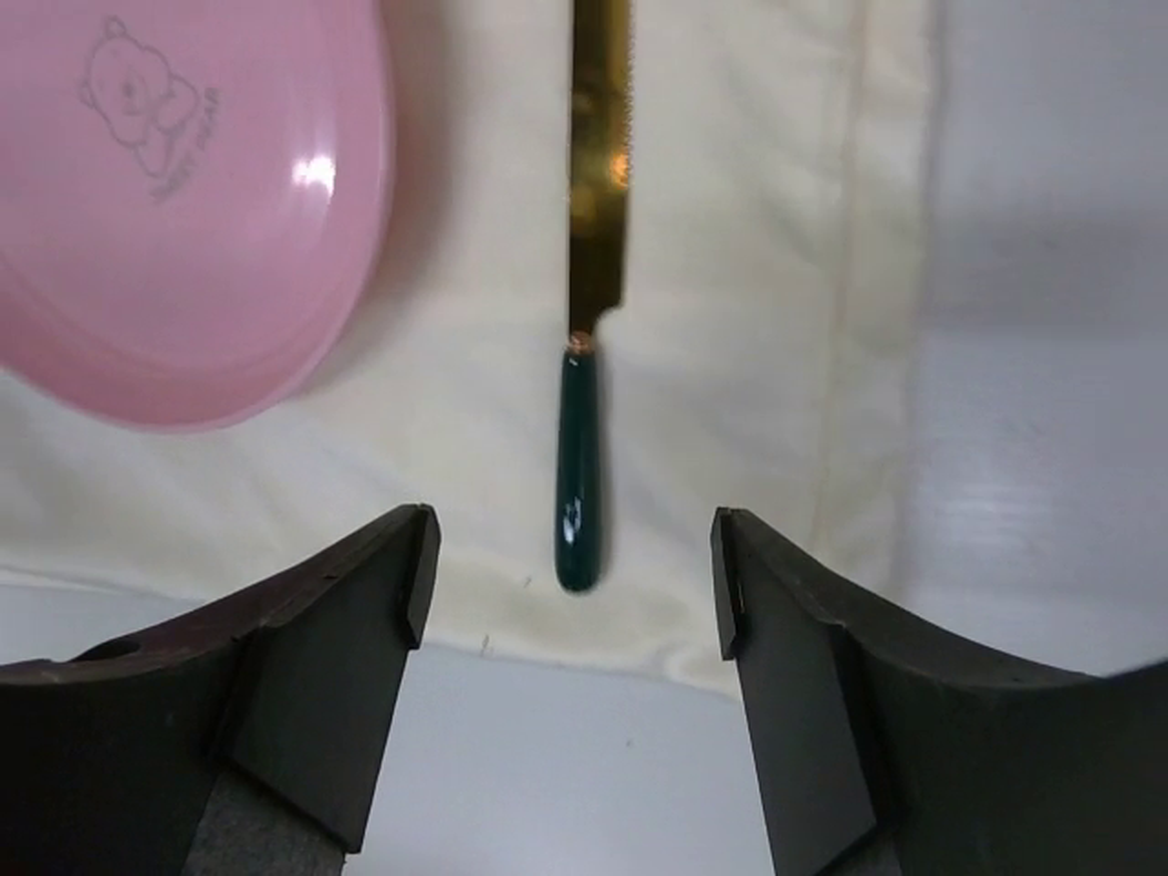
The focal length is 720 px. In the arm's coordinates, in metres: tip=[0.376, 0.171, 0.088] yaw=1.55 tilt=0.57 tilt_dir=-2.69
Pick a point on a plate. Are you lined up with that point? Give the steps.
Plate: at (185, 199)
Going straight down, the gripper lands at: (645, 418)
Offset right in the picture ≈ -0.147 m
Offset up in the picture ≈ 0.060 m
Picture right, in the arm's axes = (cos(yaw), sin(yaw)) = (cos(1.55), sin(1.55)) = (0.021, 1.000)
Picture up, in the arm's axes = (-sin(yaw), cos(yaw)) = (-1.000, 0.021)
Move = offset right × picture right + offset up × picture up = -0.147 × (0.021, 1.000) + 0.060 × (-1.000, 0.021) = (-0.063, -0.146) m
Target = tip + move = (0.376, 0.171) + (-0.063, -0.146) = (0.313, 0.025) m
Length of the move = √((-0.063)² + (-0.146)²) = 0.159 m
Lined up (within 0.02 m)? 0.159 ≥ 0.02, so no
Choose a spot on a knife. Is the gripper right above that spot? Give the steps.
Knife: at (583, 475)
Going straight down, the gripper lands at: (645, 418)
Offset right in the picture ≈ -0.019 m
Offset up in the picture ≈ -0.018 m
Picture right, in the arm's axes = (cos(yaw), sin(yaw)) = (cos(1.55), sin(1.55)) = (0.021, 1.000)
Picture up, in the arm's axes = (-sin(yaw), cos(yaw)) = (-1.000, 0.021)
Move = offset right × picture right + offset up × picture up = -0.019 × (0.021, 1.000) + (-0.018) × (-1.000, 0.021) = (0.018, -0.019) m
Target = tip + move = (0.376, 0.171) + (0.018, -0.019) = (0.394, 0.152) m
Length of the move = √(0.018² + (-0.019)²) = 0.026 m
Lined up (within 0.02 m)? 0.026 ≥ 0.02, so no
